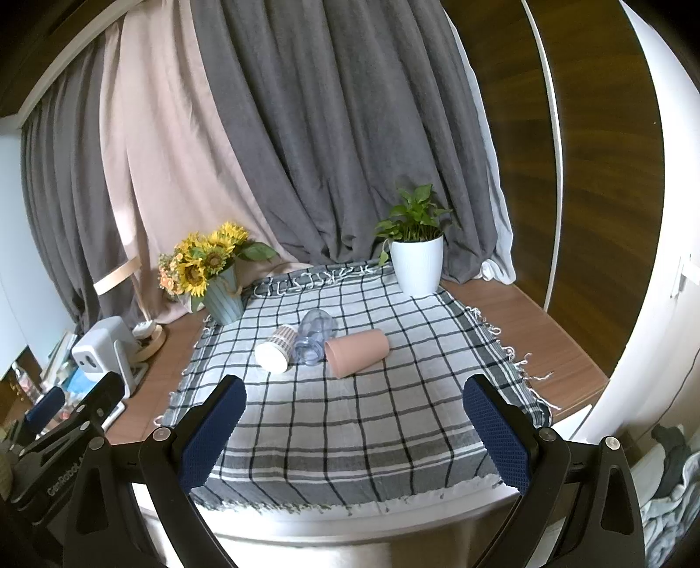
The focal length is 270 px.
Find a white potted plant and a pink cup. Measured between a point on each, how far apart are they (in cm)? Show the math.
White potted plant: at (411, 229), depth ≈ 63.1 cm
Pink cup: at (351, 354), depth ≈ 46.2 cm
Difference in the image plane ≈ 30.3 cm
Depth difference = 63.1 - 46.2 = 16.9 cm
Distance = sqrt(difference in the image plane^2 + depth difference^2) = sqrt(30.3^2 + 16.9^2) = 34.7 cm
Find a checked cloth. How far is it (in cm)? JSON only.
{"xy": [385, 432], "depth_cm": 37.1}
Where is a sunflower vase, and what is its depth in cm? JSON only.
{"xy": [222, 300], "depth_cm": 68.8}
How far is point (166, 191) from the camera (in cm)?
61.7
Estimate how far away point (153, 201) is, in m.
0.617
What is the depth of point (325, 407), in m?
0.433
